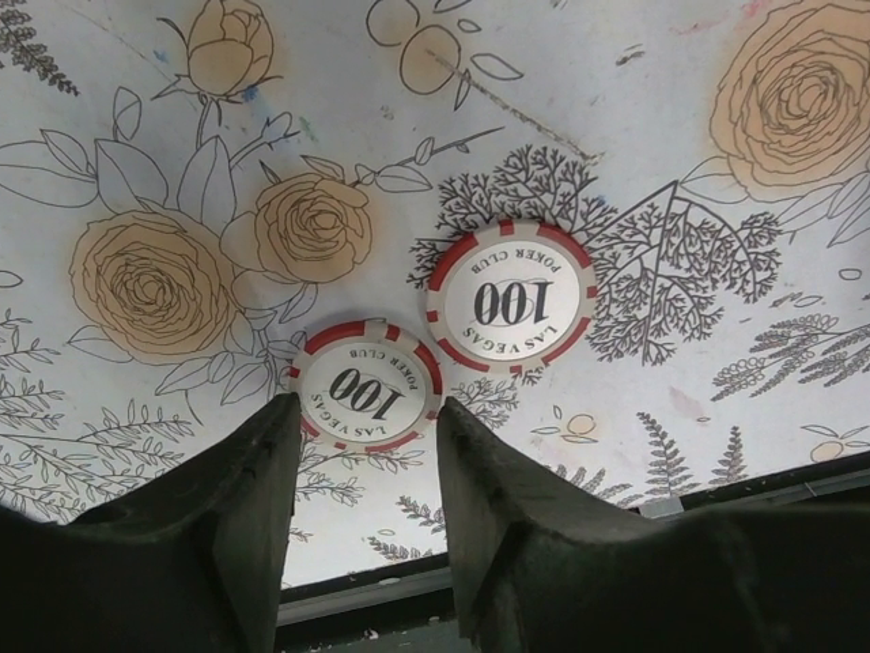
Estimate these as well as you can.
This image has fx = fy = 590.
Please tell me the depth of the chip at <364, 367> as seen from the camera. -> 0.148 meters.
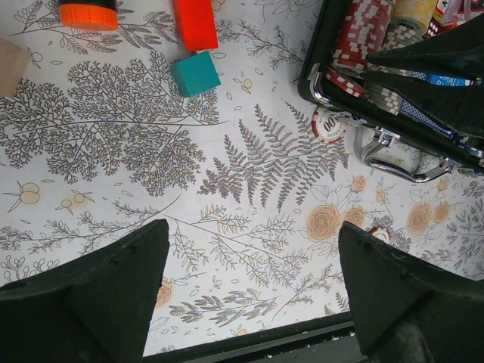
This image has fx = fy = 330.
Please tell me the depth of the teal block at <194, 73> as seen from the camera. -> 0.226 meters.
